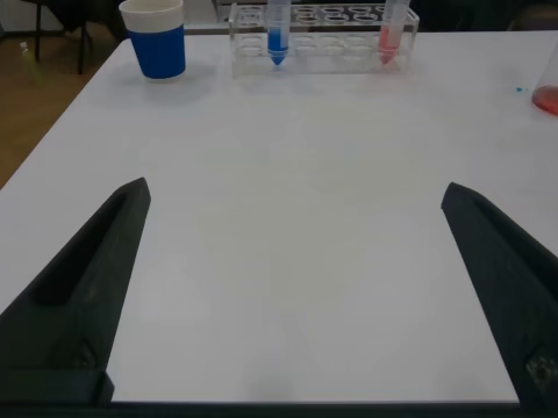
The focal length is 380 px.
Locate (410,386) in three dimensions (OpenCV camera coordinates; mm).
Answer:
(75, 101, 216)

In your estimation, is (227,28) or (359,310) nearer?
(359,310)

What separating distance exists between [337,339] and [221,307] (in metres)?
0.078

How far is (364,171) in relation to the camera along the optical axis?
35.9cm

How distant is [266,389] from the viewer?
0.213 metres

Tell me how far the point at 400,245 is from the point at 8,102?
7.640ft

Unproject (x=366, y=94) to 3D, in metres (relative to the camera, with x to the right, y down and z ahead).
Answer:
(0.110, -0.143, 0.473)

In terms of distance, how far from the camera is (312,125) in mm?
417

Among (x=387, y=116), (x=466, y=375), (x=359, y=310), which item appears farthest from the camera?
(x=387, y=116)

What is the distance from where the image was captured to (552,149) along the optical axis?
389 millimetres

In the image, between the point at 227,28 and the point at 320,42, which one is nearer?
the point at 320,42

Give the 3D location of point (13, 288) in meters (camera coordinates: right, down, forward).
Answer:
(-0.190, 0.057, 0.258)

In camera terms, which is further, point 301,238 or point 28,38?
point 28,38

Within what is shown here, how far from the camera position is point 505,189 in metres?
0.342

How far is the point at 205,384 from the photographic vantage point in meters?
0.214

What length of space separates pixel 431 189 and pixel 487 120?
0.155 m

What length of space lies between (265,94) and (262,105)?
28mm

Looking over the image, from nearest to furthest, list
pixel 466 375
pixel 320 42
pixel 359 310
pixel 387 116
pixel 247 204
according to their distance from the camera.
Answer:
pixel 466 375 < pixel 359 310 < pixel 247 204 < pixel 387 116 < pixel 320 42

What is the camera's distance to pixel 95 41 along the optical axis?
259.3 centimetres

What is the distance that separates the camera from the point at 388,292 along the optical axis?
262 millimetres

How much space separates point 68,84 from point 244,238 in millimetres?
2283

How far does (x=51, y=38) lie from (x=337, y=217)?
3.143 metres

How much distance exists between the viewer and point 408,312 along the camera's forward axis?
0.821 ft
